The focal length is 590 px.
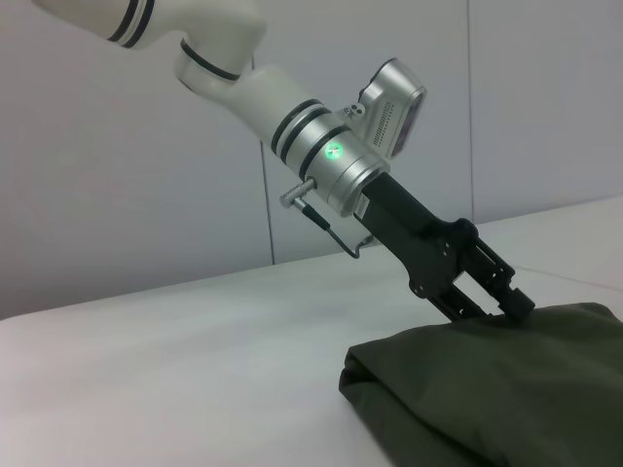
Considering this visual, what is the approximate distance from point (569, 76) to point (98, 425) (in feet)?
3.513

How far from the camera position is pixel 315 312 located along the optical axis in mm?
648

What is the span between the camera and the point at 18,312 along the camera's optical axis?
0.816 meters

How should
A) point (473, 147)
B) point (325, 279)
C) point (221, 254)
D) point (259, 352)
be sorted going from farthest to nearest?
point (473, 147), point (221, 254), point (325, 279), point (259, 352)

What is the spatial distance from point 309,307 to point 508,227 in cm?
51.5

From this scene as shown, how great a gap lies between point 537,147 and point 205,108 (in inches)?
25.72

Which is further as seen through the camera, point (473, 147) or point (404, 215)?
point (473, 147)

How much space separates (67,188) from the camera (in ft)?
2.695

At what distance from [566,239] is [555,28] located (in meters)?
0.460

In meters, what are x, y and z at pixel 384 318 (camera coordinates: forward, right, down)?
(0.604, 0.068, 0.086)

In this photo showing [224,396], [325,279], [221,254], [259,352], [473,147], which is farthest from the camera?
[473,147]

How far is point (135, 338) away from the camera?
2.015 ft

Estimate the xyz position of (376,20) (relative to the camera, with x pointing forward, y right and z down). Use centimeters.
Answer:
(97.5, 9.6, -35.1)

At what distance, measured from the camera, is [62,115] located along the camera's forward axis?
2.638ft

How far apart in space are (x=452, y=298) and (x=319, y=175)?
15.0 centimetres

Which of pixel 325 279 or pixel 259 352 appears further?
pixel 325 279

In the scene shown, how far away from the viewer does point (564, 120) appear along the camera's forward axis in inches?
45.97

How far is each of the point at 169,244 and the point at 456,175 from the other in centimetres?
53.2

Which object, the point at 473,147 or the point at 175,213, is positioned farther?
the point at 473,147

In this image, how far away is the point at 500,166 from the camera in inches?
44.38

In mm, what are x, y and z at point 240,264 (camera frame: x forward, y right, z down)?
(940, -123, 47)

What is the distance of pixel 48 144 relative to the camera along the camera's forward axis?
0.803 metres

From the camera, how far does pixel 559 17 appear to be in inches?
44.11
